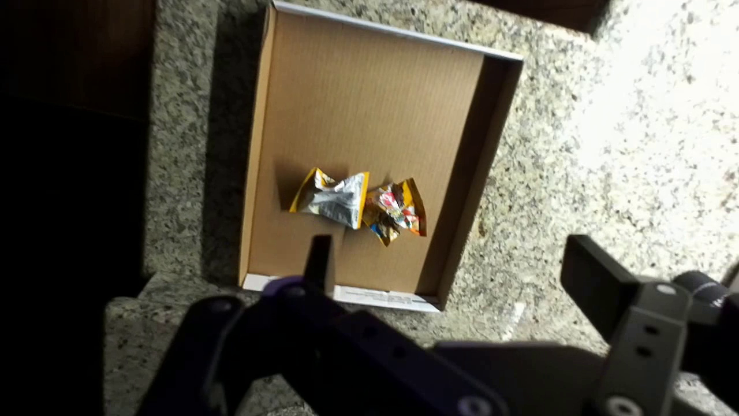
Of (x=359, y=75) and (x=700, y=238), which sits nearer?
(x=359, y=75)

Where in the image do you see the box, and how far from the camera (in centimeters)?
(374, 86), 57.3 centimeters

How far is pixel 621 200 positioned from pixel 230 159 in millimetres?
597

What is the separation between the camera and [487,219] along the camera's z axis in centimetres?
66.2

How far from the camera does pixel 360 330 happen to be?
9.2 cm

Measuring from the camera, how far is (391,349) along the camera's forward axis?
86mm

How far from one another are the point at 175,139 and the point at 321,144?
0.658 feet

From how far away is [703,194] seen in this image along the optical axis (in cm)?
66.8

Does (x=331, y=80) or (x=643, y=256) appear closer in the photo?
(x=331, y=80)

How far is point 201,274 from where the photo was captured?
666 millimetres

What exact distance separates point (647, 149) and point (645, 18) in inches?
7.30

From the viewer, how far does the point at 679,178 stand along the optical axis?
656 millimetres

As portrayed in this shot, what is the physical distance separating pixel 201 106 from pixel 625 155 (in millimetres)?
616

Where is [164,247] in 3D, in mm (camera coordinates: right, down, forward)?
(-314, 59, 643)

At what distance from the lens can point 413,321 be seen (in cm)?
70.3

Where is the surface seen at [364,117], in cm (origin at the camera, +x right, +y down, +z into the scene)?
(-1.1, -12.6, 58.7)

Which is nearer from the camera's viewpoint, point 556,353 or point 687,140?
point 556,353

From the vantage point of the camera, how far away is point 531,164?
2.073 ft
